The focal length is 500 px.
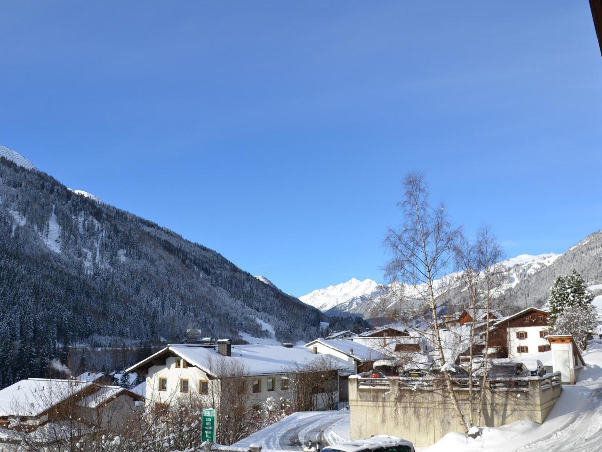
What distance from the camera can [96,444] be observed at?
15554 mm

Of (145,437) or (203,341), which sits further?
(203,341)

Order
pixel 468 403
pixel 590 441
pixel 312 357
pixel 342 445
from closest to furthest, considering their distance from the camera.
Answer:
pixel 342 445 < pixel 590 441 < pixel 468 403 < pixel 312 357

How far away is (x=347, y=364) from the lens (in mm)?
57067

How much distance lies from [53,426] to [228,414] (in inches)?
645

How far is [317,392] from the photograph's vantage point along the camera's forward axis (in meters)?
46.1

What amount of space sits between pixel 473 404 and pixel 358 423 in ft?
18.3

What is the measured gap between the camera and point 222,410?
105ft

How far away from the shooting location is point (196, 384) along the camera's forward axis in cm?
4399

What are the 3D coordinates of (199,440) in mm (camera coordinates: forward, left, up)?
(21962, 4409, -9328)

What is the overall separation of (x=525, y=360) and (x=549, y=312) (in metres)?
44.2

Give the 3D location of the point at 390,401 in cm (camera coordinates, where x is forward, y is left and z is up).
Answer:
(2330, -417, -816)

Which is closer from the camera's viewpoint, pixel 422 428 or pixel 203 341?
pixel 422 428

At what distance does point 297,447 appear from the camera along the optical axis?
24.3 m

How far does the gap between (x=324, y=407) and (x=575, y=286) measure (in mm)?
45692

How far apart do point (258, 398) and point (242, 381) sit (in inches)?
164

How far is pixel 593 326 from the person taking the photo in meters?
59.9

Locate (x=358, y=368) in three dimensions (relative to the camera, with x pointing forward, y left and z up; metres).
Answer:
(57.71, -6.59, -16.35)

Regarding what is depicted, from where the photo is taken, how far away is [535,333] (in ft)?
204

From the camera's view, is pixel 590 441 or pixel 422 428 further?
pixel 422 428

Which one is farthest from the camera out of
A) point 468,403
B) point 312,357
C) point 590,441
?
point 312,357

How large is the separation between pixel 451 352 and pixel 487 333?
457 cm

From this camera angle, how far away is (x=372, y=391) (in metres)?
23.9
